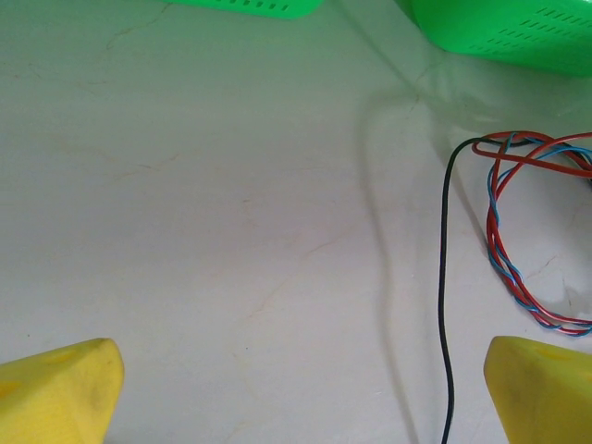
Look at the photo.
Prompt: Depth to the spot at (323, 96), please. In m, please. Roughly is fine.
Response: 0.22m

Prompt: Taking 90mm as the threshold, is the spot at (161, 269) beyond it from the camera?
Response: yes

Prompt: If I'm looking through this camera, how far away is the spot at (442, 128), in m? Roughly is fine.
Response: 0.25m

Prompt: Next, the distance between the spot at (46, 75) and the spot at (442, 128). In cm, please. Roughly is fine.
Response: 23cm

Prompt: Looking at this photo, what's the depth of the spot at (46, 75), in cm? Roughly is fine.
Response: 17cm

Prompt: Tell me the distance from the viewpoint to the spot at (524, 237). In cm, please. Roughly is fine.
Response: 26cm

